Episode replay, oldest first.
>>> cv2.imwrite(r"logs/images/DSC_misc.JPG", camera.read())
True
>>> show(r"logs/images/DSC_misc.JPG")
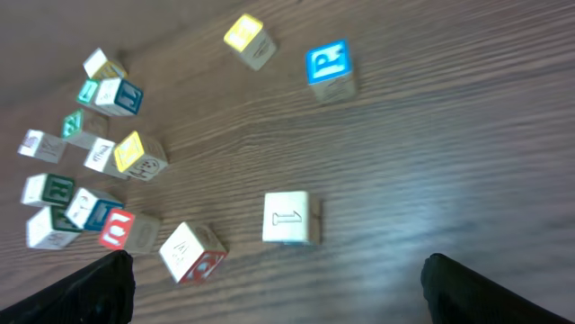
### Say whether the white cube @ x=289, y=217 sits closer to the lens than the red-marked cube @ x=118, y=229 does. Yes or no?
Yes

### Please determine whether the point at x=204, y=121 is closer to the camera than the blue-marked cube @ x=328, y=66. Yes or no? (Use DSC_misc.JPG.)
No

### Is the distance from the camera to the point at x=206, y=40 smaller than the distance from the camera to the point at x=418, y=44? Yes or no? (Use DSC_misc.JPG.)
No

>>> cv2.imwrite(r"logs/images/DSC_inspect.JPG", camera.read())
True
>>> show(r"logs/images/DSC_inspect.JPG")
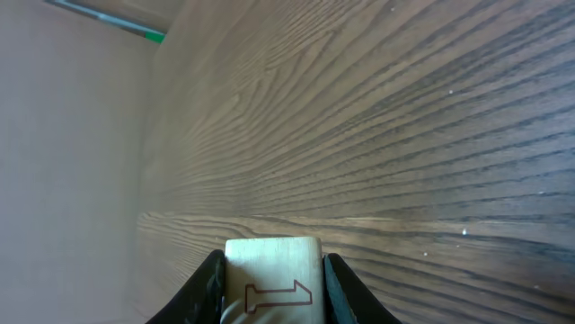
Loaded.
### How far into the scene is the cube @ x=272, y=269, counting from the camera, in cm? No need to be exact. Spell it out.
Eight centimetres

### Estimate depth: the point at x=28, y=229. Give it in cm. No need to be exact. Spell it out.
Fifty-four centimetres

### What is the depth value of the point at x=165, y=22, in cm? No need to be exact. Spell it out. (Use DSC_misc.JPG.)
Thirty-four centimetres

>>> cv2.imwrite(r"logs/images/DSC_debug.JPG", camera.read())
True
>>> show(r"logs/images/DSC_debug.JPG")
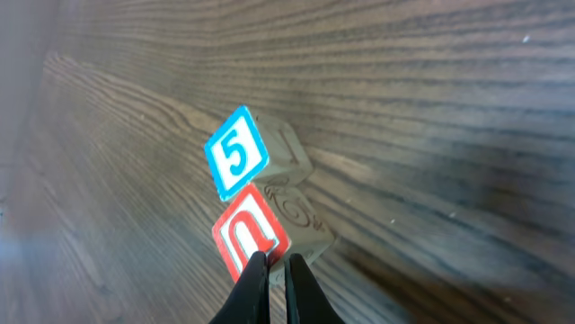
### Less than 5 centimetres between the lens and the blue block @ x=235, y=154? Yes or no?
No

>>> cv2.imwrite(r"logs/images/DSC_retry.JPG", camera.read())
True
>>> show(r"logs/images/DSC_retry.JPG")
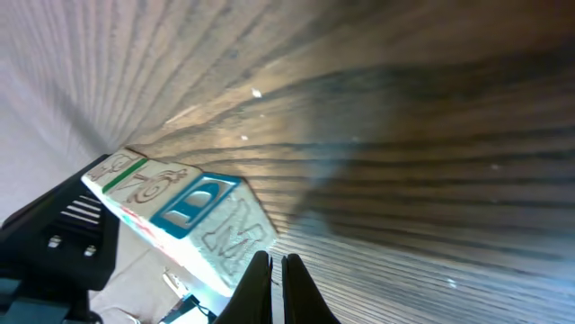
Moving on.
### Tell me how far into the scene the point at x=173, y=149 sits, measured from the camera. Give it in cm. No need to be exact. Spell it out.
Thirteen centimetres

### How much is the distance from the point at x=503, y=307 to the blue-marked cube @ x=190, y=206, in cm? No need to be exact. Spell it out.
Nine centimetres

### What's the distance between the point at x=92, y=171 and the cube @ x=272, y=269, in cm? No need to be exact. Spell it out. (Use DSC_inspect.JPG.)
Sixty-eight centimetres

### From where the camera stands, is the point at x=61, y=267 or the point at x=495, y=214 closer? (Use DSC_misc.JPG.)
The point at x=495, y=214

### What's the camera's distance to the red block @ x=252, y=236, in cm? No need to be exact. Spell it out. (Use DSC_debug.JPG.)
Eleven centimetres

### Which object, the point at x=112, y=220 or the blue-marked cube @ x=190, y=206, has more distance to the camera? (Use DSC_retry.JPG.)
The point at x=112, y=220

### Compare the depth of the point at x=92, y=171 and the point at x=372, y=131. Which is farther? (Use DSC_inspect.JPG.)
The point at x=92, y=171

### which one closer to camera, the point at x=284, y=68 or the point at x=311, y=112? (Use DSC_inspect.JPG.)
The point at x=311, y=112

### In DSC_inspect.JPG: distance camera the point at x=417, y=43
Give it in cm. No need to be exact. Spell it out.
Fourteen centimetres

